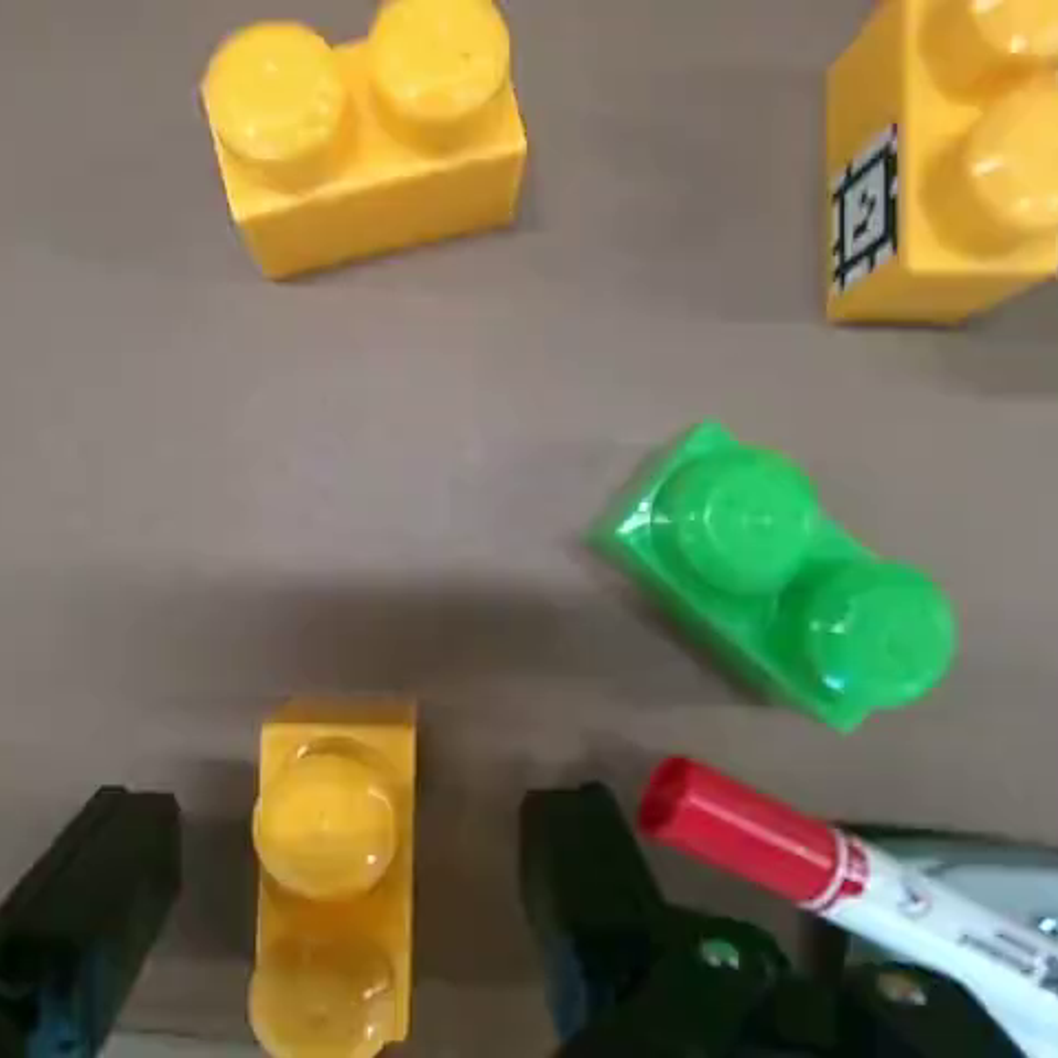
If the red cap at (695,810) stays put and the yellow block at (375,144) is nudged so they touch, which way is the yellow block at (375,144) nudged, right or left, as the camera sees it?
Right.
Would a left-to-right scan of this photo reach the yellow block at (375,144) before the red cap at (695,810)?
Yes.
